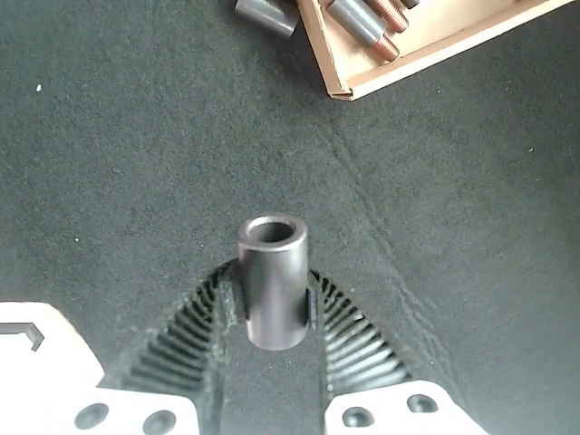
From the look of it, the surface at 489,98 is 0.33 m from the camera.
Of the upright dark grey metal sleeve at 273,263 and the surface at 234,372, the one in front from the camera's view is the upright dark grey metal sleeve at 273,263.
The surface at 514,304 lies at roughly 0.38 m from the camera.
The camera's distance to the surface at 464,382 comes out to 0.38 m.
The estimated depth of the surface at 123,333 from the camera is 0.28 m.
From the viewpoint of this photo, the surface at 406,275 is 0.34 m away.
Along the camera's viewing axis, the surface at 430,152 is 0.32 m out.
